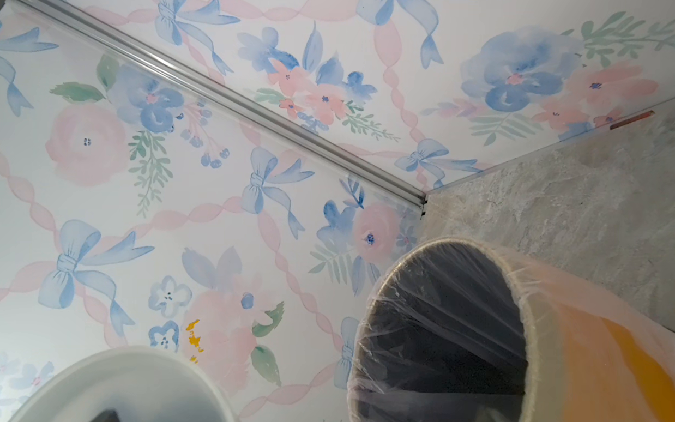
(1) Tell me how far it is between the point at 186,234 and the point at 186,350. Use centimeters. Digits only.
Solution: 20.5
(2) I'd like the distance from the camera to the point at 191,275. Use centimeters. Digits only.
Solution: 68.3
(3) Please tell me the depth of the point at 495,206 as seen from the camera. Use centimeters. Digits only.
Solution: 70.6
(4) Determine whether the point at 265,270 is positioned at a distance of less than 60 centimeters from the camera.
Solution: No
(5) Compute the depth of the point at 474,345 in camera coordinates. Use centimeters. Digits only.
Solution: 44.3
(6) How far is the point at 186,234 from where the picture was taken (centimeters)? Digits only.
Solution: 69.5
